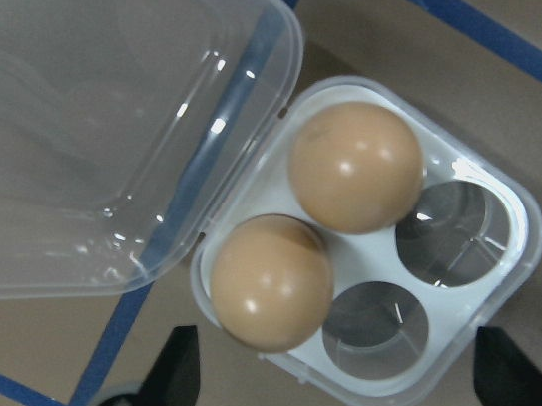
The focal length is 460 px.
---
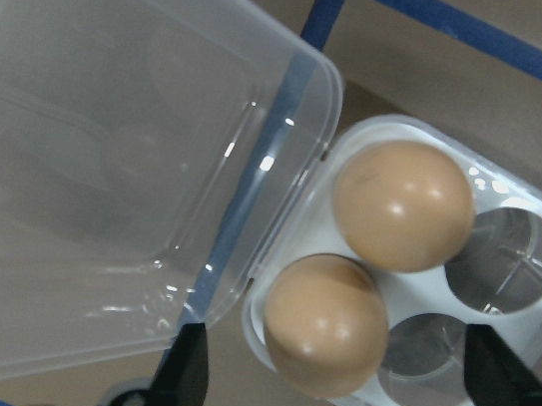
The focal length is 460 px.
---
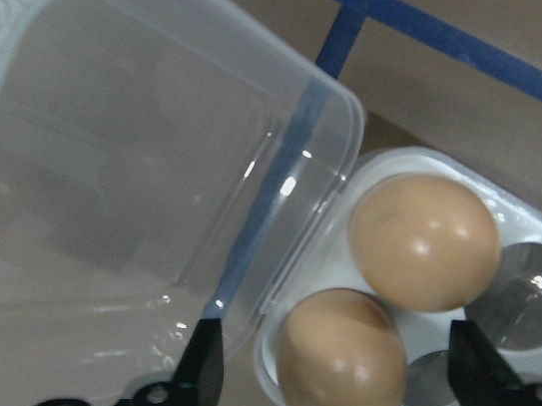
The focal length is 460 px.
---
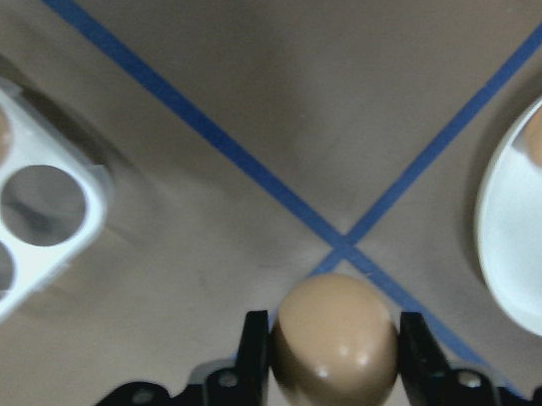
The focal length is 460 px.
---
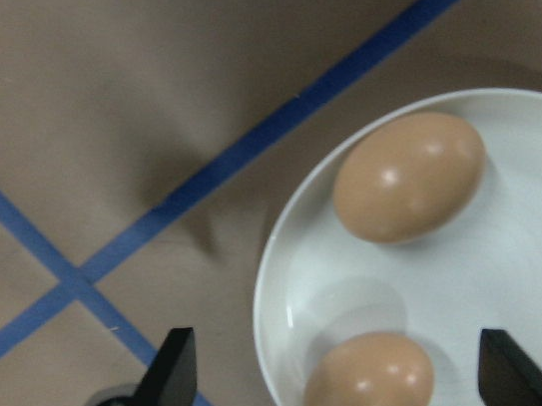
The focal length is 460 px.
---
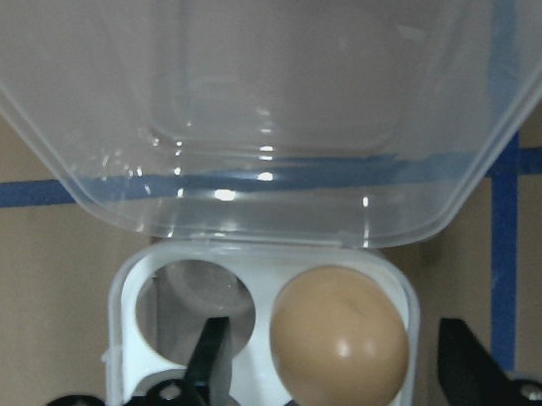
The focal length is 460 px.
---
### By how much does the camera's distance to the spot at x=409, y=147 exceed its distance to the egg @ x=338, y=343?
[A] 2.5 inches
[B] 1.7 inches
B

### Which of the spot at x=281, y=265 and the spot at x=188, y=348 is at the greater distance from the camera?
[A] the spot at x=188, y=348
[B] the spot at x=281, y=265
A

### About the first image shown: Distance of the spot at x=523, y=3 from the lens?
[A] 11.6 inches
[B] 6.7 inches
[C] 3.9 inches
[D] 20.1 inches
B

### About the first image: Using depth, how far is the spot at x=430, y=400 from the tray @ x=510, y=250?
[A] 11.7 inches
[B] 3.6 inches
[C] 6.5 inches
B

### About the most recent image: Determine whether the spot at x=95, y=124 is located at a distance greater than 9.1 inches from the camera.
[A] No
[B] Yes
A

